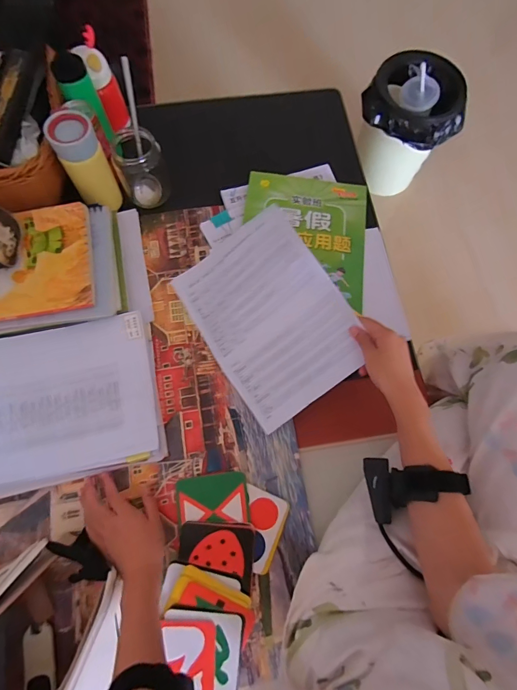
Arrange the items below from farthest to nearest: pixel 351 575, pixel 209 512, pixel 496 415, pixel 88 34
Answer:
1. pixel 88 34
2. pixel 209 512
3. pixel 496 415
4. pixel 351 575

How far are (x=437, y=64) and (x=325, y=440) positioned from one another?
0.992 metres

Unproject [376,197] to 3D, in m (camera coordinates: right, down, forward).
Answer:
(0.368, -0.460, 1.148)

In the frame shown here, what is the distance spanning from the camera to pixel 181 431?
1.787 feet

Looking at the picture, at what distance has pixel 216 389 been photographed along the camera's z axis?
565 mm

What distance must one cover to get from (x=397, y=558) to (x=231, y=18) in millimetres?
1756

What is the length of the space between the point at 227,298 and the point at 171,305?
0.096 m

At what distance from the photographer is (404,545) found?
40.3 centimetres

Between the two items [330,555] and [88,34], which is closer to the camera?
[330,555]

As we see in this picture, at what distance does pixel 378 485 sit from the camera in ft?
1.378

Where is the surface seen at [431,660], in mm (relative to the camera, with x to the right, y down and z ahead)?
(101, 184, 215)

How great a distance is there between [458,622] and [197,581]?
310 millimetres

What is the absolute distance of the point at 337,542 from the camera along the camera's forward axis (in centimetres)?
44.0

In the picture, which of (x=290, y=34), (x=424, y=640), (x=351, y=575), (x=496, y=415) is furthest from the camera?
(x=290, y=34)

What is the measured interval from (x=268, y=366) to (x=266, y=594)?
304 millimetres

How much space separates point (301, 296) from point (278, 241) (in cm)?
9.5

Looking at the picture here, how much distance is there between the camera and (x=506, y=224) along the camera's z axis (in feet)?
3.580

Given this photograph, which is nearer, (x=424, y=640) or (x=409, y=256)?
(x=424, y=640)

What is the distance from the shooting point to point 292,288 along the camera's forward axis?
52.7 cm

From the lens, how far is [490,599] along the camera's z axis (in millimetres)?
282

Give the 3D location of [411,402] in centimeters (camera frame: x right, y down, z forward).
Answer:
(17.5, 6.5, 42.3)

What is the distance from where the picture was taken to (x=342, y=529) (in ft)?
1.513

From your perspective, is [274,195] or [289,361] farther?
[274,195]
